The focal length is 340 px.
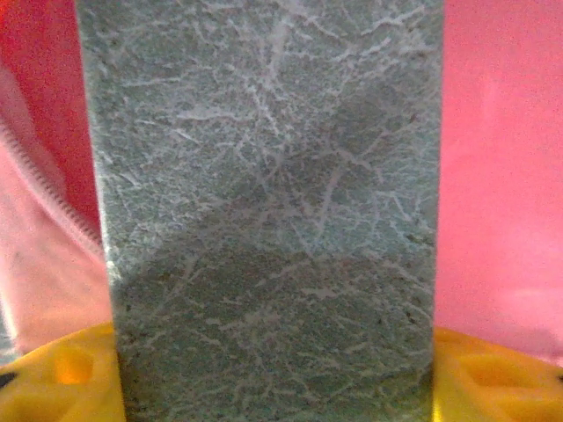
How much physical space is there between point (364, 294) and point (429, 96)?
1.61 inches

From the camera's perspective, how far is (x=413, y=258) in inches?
2.72

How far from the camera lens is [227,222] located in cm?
6.9

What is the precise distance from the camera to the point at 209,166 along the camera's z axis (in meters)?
0.067

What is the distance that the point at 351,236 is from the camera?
69mm

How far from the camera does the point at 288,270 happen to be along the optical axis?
7.0cm

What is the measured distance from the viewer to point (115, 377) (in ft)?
0.223

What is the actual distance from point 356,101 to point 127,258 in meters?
0.055

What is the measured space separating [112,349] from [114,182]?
0.037 meters

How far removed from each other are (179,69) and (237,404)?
6.8 cm

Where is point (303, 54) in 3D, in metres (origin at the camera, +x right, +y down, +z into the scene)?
(0.003, -0.029, 0.065)

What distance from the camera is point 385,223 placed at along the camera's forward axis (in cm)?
6.9

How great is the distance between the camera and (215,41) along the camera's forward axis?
64 millimetres

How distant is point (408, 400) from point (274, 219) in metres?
0.048

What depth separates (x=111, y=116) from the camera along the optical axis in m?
0.065

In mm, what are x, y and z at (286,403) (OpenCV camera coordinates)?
(0, 41, 72)

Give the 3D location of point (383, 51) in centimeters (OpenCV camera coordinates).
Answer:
(1.8, -2.9, 6.4)
